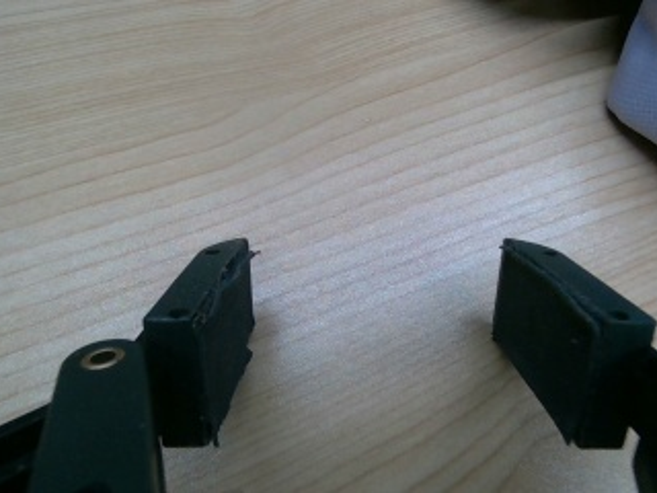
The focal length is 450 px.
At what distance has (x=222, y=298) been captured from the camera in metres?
0.074

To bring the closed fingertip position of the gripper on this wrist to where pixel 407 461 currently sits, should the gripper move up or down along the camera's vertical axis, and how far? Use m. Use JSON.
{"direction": "down", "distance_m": 0.038}

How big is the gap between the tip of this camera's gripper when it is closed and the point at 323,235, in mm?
18

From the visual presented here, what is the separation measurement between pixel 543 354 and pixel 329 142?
0.088 m

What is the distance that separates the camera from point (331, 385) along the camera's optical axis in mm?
102

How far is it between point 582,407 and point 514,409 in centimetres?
3.4

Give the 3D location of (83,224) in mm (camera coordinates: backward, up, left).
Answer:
(-124, 6, 69)

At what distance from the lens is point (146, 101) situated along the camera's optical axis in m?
0.149

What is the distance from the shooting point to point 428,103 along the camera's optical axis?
147 millimetres

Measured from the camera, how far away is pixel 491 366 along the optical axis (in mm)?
104

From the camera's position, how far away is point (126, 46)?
16.3 cm

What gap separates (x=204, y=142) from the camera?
0.457ft

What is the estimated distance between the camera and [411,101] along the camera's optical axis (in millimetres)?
148

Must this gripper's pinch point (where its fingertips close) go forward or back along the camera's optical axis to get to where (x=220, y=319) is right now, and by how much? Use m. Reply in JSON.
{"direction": "back", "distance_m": 0.040}

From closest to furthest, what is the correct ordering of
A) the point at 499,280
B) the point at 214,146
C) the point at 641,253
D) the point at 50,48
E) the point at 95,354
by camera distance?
the point at 95,354
the point at 499,280
the point at 641,253
the point at 214,146
the point at 50,48

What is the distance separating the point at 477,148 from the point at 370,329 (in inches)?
2.67

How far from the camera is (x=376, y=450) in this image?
0.095 meters

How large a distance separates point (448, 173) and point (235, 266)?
0.076 meters

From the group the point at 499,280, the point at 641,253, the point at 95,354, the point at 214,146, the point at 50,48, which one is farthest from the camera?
the point at 50,48

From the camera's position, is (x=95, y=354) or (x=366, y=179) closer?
(x=95, y=354)

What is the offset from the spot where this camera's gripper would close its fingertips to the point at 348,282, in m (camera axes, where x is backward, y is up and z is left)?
(-0.002, -0.002, 0.005)

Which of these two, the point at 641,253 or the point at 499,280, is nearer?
the point at 499,280

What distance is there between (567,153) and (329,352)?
96 mm

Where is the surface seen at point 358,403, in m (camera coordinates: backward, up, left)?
(-0.100, -0.035, -0.007)

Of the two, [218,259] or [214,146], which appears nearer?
[218,259]

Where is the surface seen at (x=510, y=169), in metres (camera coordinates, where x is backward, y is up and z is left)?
(-0.133, 0.023, -0.054)

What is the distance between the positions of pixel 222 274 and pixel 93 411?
1.22 inches
